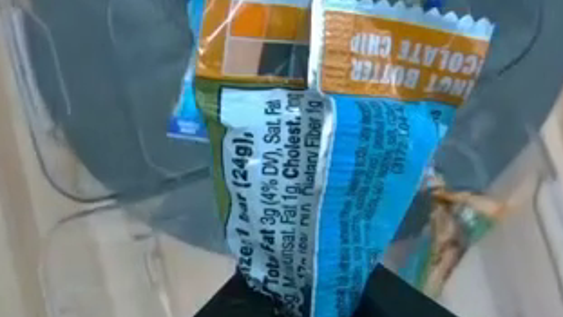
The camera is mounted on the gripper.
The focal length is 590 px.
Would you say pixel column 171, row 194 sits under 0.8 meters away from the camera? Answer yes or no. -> yes
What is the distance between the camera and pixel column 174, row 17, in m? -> 0.397 meters
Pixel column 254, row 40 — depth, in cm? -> 8.5 centimeters
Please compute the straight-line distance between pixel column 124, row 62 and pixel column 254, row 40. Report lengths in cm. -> 34.2 centimeters
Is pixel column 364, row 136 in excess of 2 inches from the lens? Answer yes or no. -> yes
